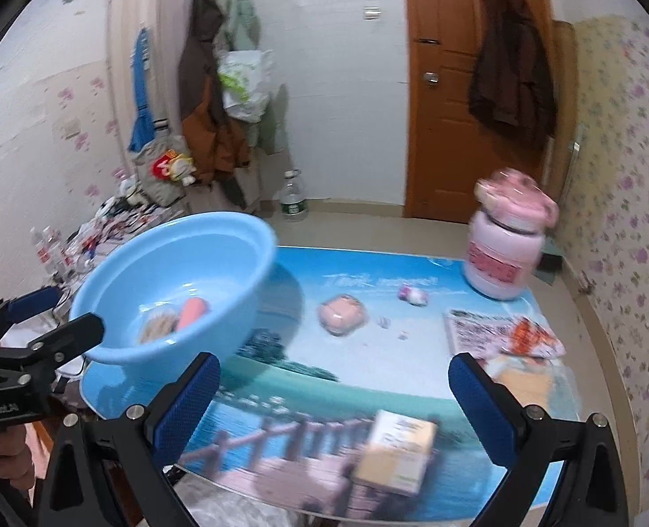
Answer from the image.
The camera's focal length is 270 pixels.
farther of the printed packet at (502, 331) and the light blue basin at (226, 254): The light blue basin
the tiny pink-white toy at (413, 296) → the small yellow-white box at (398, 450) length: 7.5in
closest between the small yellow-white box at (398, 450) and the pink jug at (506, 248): The small yellow-white box
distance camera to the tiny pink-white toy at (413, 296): 12.3in
